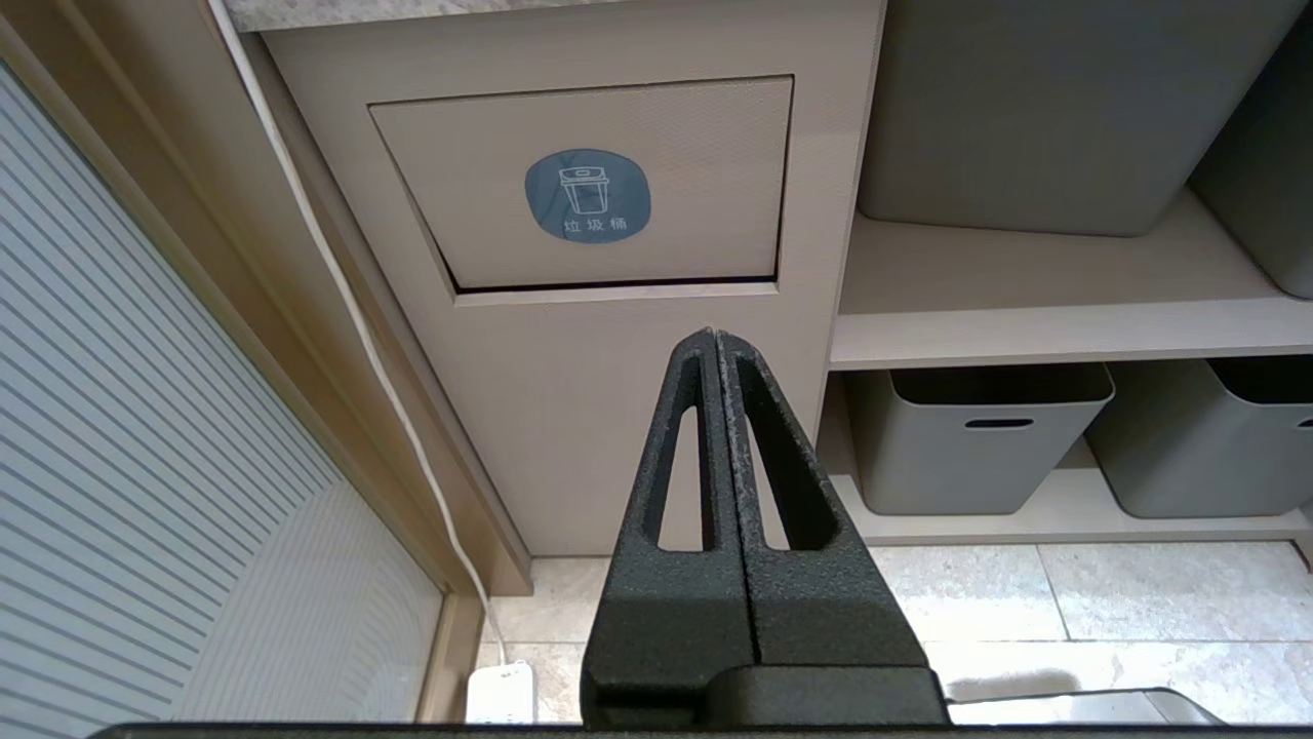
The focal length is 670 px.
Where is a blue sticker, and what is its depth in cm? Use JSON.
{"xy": [586, 183], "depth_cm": 53.2}
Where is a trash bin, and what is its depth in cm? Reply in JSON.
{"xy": [964, 429], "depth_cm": 82.8}
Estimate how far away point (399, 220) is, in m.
0.548
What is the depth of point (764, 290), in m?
0.613
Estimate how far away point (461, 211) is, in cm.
55.5
